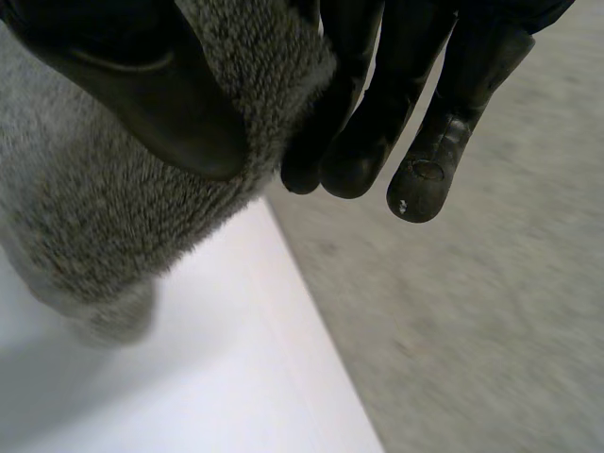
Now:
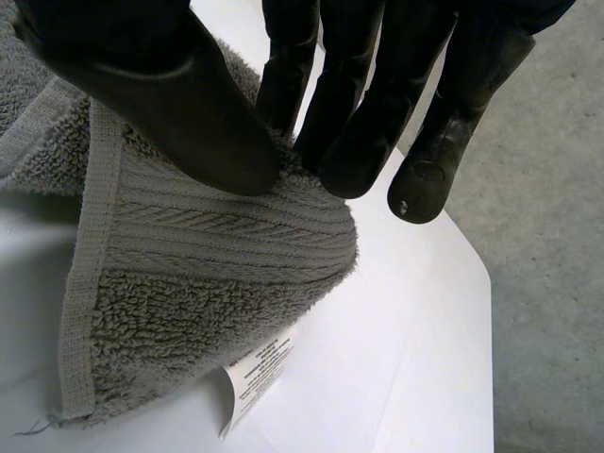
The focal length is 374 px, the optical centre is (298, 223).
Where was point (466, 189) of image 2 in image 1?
[395, 412]
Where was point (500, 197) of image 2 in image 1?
[425, 430]
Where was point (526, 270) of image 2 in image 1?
out of view
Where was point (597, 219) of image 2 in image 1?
out of view
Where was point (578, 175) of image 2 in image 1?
[495, 430]
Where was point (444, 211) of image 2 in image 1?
[372, 429]
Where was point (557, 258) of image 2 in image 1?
out of view
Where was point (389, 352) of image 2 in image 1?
out of view
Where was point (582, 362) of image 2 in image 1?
out of view
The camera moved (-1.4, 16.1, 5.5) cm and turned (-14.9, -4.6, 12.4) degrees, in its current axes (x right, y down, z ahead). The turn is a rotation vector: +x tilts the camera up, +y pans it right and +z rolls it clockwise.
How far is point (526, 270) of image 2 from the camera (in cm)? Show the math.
In image 1: out of view, so can't triangulate
Estimated depth ≈ 61.0 cm
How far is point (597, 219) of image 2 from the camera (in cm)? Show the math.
In image 1: out of view, so can't triangulate
Estimated depth ≈ 54.4 cm
